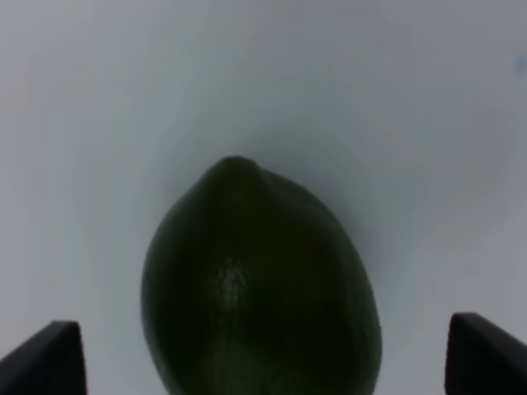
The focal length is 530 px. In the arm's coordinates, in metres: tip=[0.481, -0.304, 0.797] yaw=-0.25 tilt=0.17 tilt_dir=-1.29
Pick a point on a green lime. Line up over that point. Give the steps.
Green lime: at (258, 295)
Where the gripper would land: (262, 341)
Offset right in the image ≈ -0.001 m
Offset up in the image ≈ 0.010 m
Image right, in the arm's axes = (cos(yaw), sin(yaw)) = (cos(-0.25), sin(-0.25)) = (0.969, -0.247)
Image up, in the arm's axes = (-sin(yaw), cos(yaw)) = (0.247, 0.969)
Move = offset right × image right + offset up × image up = -0.001 × (0.969, -0.247) + 0.010 × (0.247, 0.969) = (0.002, 0.010) m
Target = tip + move = (0.481, -0.304) + (0.002, 0.010) = (0.483, -0.294) m
Length of the move = √(0.002² + 0.010²) = 0.010 m
Lined up before the move (within 0.02 m)? 0.010 < 0.02, so yes
